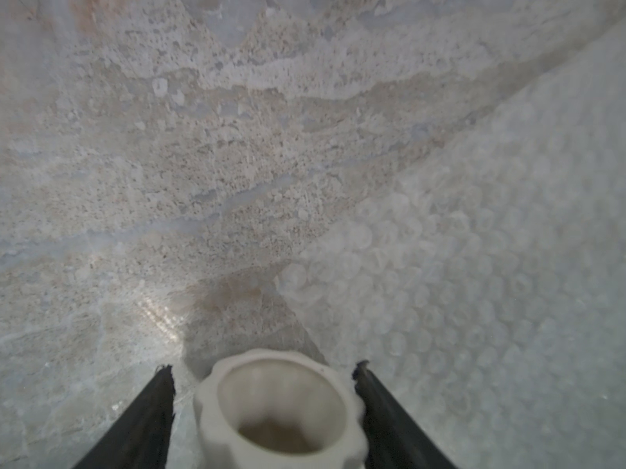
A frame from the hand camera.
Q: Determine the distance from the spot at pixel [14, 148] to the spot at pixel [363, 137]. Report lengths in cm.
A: Just about 13.2 centimetres.
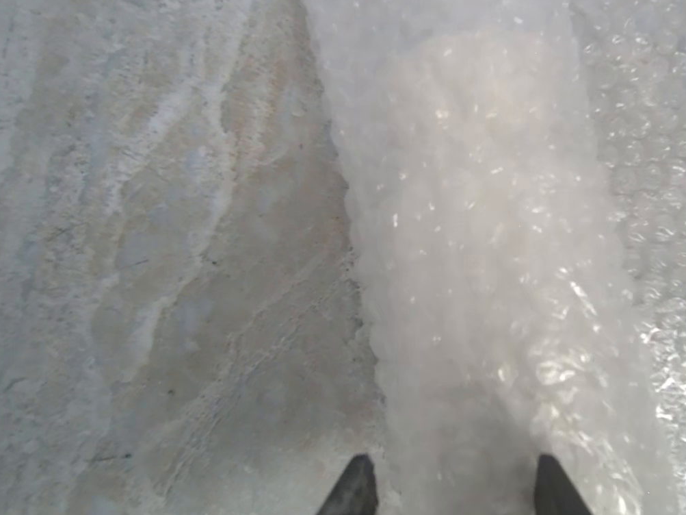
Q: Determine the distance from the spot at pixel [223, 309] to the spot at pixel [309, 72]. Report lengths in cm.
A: Just about 8.1 centimetres.
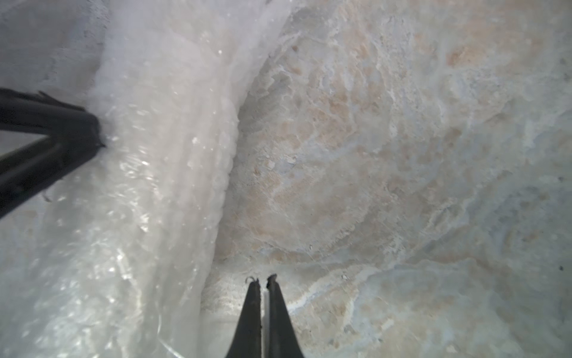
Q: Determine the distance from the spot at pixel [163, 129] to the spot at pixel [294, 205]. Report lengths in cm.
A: Just about 10.2 centimetres.
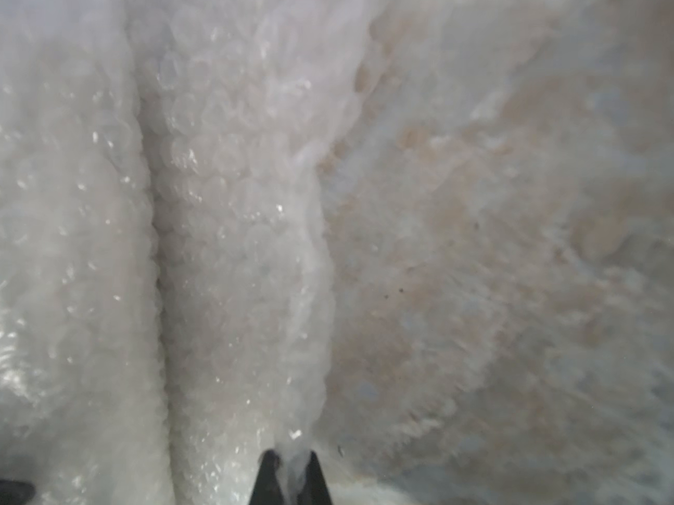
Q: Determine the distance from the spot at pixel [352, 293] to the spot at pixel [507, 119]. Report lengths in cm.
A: Just about 4.7 centimetres.
